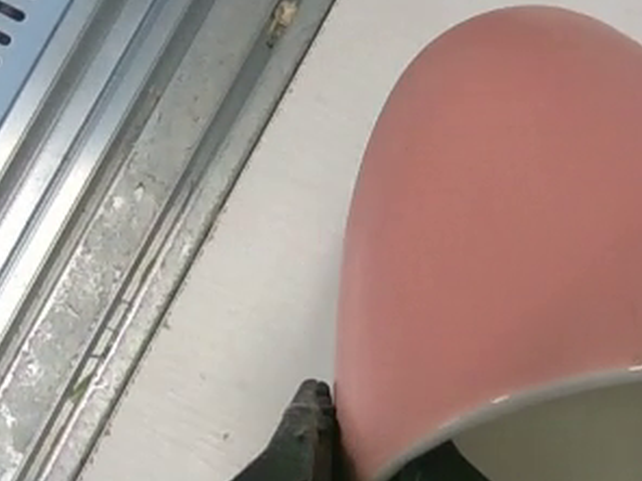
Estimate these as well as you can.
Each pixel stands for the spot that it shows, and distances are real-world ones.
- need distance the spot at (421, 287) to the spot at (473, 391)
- Close to 0.8 inches.
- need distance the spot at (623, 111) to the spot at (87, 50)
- Close to 10.3 inches.
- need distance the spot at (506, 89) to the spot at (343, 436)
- Close to 2.4 inches.
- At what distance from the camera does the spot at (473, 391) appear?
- I'd estimate 3.7 inches.
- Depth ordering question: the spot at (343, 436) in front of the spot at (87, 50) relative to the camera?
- Yes
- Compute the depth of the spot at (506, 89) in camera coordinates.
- That's 5.2 inches.
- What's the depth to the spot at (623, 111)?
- Around 4.9 inches.
